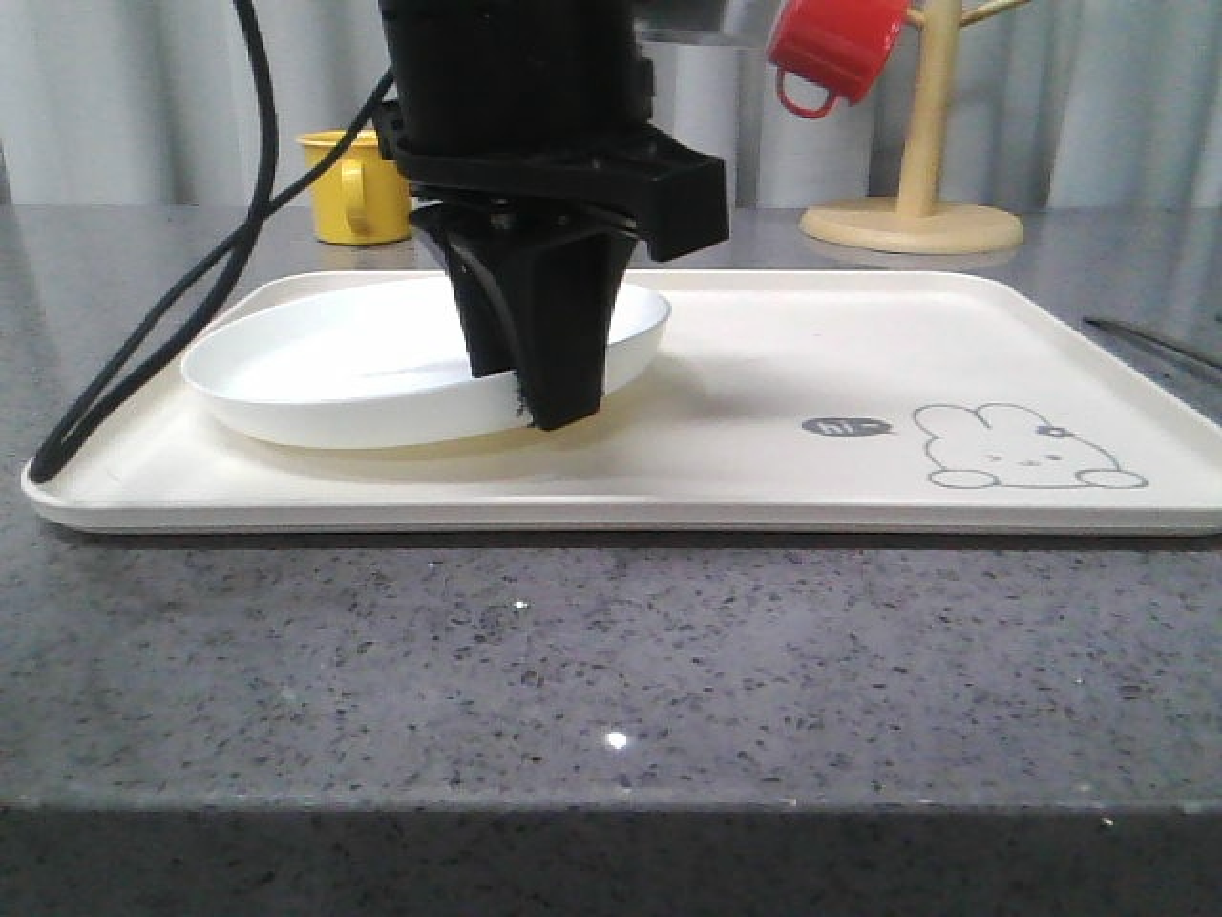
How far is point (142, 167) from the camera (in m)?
0.765
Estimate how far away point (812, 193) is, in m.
0.768
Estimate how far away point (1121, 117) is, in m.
0.753
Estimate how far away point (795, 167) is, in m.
0.767
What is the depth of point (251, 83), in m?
0.732
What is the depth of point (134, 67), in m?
0.744
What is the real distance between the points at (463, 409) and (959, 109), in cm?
61.7
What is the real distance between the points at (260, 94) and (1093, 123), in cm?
65.5
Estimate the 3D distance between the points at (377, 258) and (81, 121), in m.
0.314
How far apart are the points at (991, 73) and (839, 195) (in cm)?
15.1
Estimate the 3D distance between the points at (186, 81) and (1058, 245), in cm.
75.0
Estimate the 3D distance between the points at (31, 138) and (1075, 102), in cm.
83.1
